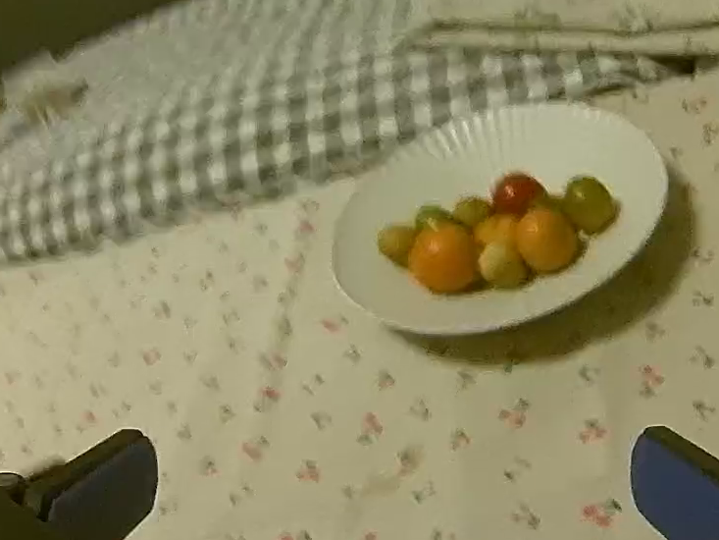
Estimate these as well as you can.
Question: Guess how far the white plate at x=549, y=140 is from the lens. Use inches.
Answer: roughly 19.1 in

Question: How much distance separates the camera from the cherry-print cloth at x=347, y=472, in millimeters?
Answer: roughly 372 mm

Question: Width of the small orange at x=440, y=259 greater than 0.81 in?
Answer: yes

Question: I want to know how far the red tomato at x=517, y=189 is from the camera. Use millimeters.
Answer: roughly 447 mm

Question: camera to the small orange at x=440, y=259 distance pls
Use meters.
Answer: roughly 0.413 m

